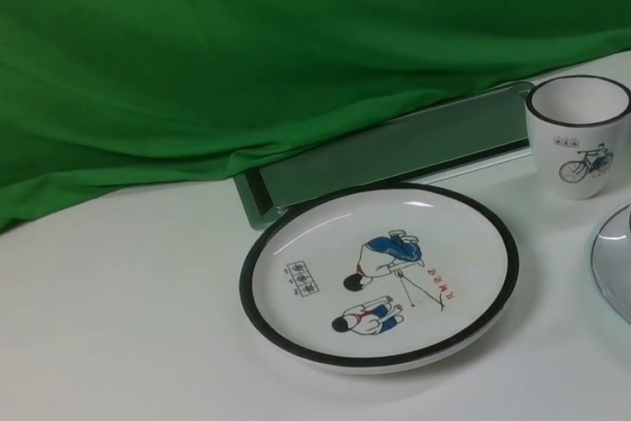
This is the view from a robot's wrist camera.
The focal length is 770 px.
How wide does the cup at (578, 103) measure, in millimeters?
67 mm
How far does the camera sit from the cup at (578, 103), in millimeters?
586 mm
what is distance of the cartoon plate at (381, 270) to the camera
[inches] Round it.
21 in
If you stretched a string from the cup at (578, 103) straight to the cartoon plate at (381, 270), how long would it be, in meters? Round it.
0.20 m
